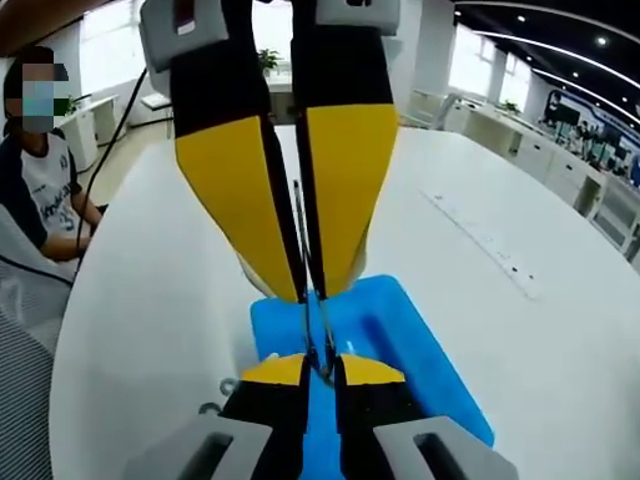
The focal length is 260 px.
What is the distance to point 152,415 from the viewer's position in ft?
0.470

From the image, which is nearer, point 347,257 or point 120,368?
point 347,257

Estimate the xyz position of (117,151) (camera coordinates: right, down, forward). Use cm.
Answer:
(-271.4, -117.3, 261.8)

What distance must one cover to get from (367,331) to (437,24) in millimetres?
4827

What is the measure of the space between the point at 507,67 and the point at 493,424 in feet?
21.435

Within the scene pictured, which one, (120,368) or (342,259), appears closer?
(342,259)

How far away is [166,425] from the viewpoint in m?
0.140

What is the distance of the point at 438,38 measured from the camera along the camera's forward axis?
305.3 centimetres

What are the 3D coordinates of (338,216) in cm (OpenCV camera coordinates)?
(0.4, -0.5, 6.0)

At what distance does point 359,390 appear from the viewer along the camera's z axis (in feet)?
0.248

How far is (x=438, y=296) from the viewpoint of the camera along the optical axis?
270 millimetres

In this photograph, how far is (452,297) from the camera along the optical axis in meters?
0.269

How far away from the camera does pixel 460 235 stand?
0.367 metres

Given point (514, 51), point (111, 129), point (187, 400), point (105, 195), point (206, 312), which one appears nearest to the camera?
point (187, 400)

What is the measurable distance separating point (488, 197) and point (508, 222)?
0.312ft

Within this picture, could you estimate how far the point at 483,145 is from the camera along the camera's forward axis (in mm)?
2455

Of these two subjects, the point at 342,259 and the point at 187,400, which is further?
the point at 187,400

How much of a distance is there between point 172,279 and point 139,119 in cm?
464.9

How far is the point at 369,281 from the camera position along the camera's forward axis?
0.703 feet

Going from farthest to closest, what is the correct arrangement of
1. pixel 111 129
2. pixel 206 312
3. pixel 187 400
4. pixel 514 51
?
pixel 514 51, pixel 111 129, pixel 206 312, pixel 187 400

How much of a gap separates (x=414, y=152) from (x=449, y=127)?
2.683 m

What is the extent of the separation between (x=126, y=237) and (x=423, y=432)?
39.8cm

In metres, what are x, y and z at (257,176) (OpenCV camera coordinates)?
(-0.014, -0.014, 0.055)
